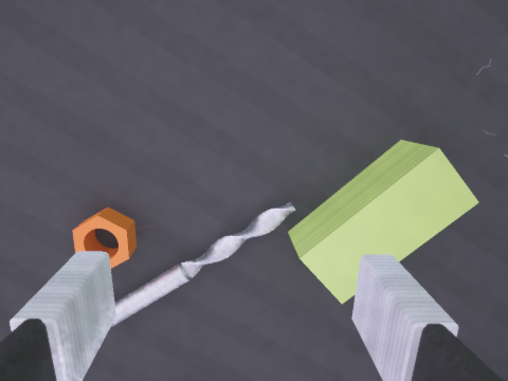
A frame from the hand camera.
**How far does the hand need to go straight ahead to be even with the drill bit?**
About 7 cm.

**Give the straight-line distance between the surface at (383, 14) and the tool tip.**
About 14 cm.

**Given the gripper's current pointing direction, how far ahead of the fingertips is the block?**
About 5 cm.

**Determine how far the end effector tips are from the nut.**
About 9 cm.

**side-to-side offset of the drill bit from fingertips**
2 cm left.

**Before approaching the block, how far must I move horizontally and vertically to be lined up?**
6 cm right, then 0 cm up.

